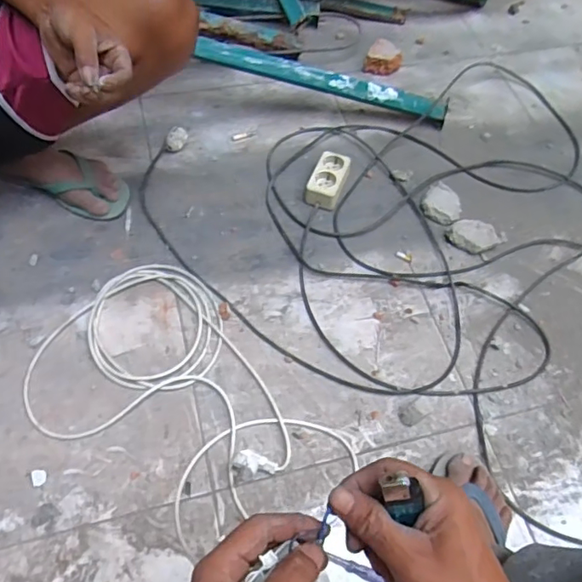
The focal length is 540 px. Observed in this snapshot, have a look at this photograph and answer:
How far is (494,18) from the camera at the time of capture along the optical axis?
136.0 centimetres

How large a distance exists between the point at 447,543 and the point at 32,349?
0.692 m

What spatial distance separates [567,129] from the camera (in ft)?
3.740

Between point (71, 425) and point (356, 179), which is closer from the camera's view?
point (71, 425)

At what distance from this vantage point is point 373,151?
1.057 m

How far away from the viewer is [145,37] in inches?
27.83

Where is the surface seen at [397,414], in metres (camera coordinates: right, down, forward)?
(0.156, 0.181, 0.787)

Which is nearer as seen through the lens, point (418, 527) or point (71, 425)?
point (418, 527)

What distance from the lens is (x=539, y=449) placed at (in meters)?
0.775

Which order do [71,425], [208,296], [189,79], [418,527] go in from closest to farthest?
1. [418,527]
2. [71,425]
3. [208,296]
4. [189,79]

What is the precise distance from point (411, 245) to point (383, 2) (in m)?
0.721

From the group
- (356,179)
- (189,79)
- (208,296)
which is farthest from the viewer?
(189,79)

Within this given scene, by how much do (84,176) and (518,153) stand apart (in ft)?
2.785

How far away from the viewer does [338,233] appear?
951mm

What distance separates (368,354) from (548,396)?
0.278m

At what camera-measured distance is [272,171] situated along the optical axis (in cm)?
101.9

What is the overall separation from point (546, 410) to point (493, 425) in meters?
0.090

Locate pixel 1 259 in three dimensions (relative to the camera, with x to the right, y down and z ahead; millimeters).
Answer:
(-476, -52, 883)

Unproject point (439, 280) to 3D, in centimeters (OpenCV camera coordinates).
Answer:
(25.2, -1.8, 91.2)

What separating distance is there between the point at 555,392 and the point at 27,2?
907 millimetres

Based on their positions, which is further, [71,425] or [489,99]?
[489,99]

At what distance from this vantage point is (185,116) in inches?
43.06

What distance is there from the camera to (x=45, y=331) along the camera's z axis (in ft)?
2.694
